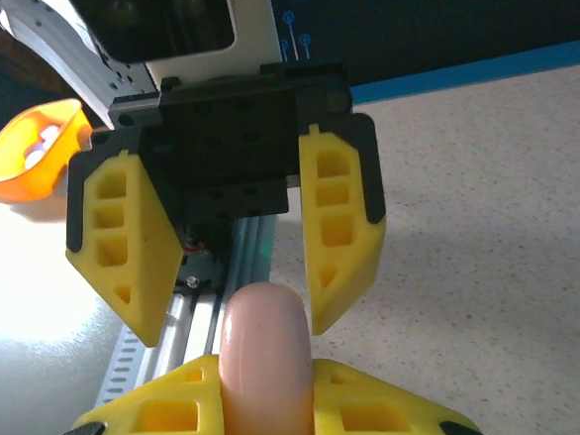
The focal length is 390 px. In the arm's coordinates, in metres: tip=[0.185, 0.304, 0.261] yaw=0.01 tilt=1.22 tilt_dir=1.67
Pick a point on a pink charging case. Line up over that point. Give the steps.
Pink charging case: at (263, 361)
Where the gripper would land: (270, 379)
Gap right in the picture ≈ 0.003 m
Gap up in the picture ≈ -0.005 m (measured parallel to the ground, though from here the point appears above the landing spot)
Picture right, in the arm's axes = (cos(yaw), sin(yaw)) = (cos(0.01), sin(0.01)) = (1.000, 0.010)
Picture up, in the arm's axes = (-sin(yaw), cos(yaw)) = (-0.010, 1.000)
Move = gap right * picture right + gap up * picture up = 0.003 * (1.000, 0.010) + (-0.005) * (-0.010, 1.000) = (0.003, -0.005) m
New position = tip + move = (0.185, 0.304) + (0.003, -0.005) = (0.188, 0.299) m
Distance to move = sqrt(0.003^2 + (-0.005)^2) = 0.006 m
Lined up before the move (within 0.02 m)? 0.006 < 0.02, so yes
